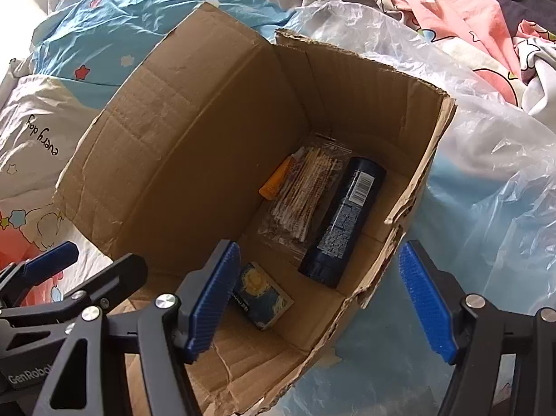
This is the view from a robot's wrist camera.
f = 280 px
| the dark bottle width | 1.6 in. |
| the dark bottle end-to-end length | 5.3 in. |
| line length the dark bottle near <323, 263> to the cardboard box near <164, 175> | 6.6 in. |
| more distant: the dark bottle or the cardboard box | The dark bottle. |
